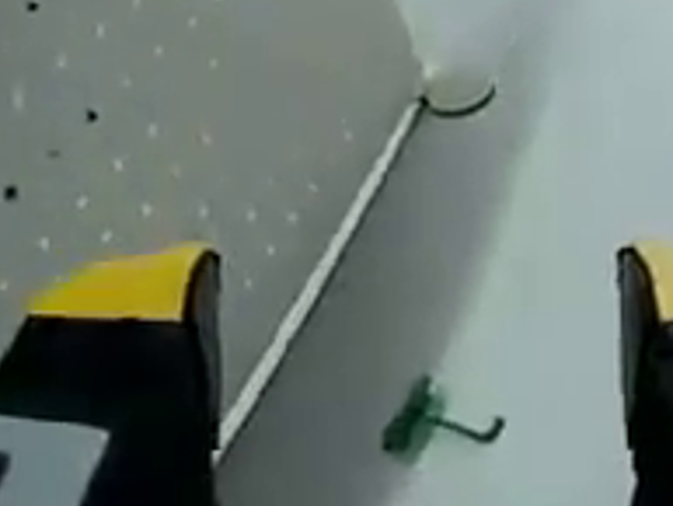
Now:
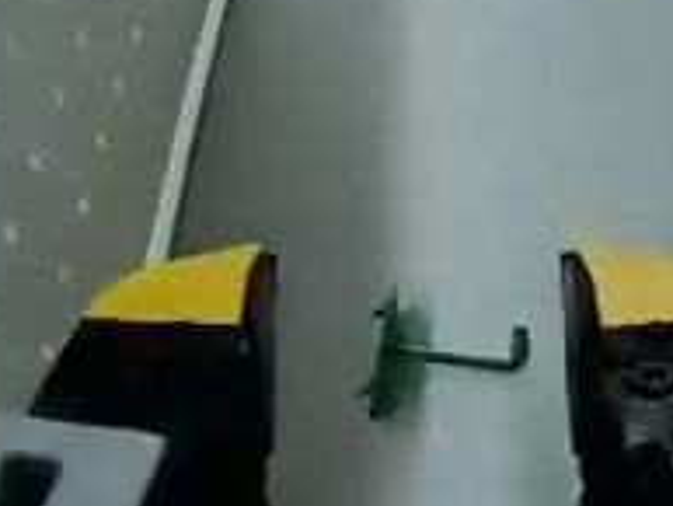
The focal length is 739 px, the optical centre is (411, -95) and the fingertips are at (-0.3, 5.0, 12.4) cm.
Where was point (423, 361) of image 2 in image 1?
[435, 425]
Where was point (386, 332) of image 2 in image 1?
[413, 398]
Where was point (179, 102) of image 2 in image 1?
[324, 249]
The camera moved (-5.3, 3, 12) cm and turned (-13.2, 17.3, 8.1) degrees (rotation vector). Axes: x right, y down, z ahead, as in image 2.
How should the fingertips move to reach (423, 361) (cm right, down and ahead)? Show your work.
Match in image 1: (435, 425)
Lens distortion: too large to triangulate
Depth by eye ≈ 18.8 cm
Right of the camera ≈ 0.4 cm
Down from the camera ≈ 13.4 cm
Offset = (right, down, depth) - fingertips = (0.4, 13.4, 18.8) - (-0.3, 5.0, 12.4) = (0.7, 8.4, 6.4) cm
Would the fingertips close on that exact spot? no
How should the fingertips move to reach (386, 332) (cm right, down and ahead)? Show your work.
Match in image 1: (413, 398)
Lens distortion: too large to triangulate
Depth by eye ≈ 18.6 cm
Right of the camera ≈ -0.7 cm
Down from the camera ≈ 12.2 cm
Offset = (right, down, depth) - fingertips = (-0.7, 12.2, 18.6) - (-0.3, 5.0, 12.4) = (-0.4, 7.2, 6.2) cm
Would the fingertips close on that exact spot? no
